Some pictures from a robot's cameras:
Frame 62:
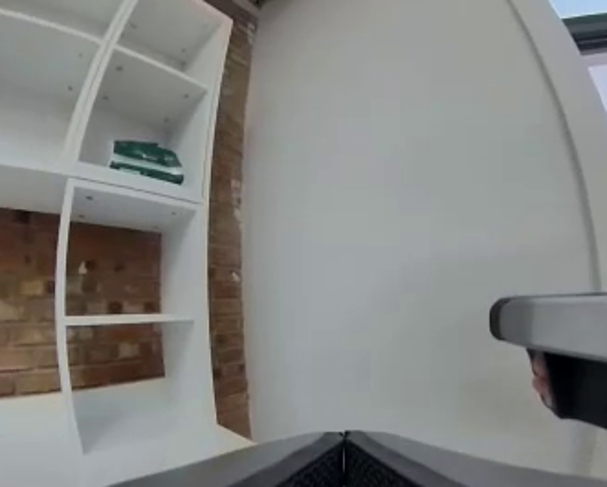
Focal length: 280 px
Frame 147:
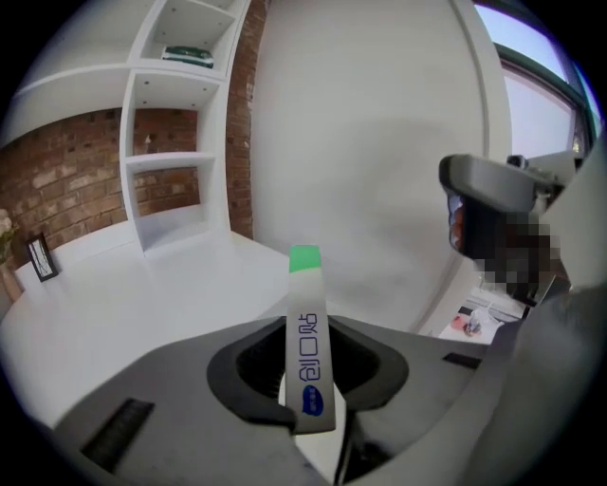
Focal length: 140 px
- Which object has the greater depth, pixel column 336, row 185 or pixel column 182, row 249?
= pixel column 336, row 185
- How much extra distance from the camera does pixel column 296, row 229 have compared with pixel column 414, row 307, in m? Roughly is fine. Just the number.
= 0.25
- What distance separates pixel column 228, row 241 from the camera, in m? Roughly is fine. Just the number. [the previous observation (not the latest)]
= 1.07
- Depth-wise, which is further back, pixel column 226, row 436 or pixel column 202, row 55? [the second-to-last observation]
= pixel column 202, row 55
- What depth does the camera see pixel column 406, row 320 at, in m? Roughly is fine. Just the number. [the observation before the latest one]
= 0.61
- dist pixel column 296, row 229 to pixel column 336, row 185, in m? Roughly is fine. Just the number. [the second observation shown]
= 0.30
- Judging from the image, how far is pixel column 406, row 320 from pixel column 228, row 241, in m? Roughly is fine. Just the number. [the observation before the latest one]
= 0.73
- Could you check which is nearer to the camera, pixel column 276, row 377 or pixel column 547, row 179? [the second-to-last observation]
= pixel column 547, row 179
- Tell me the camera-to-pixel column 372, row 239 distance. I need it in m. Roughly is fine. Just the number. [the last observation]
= 0.52
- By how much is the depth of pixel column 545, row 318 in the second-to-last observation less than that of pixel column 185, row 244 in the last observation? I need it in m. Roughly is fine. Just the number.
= 0.25
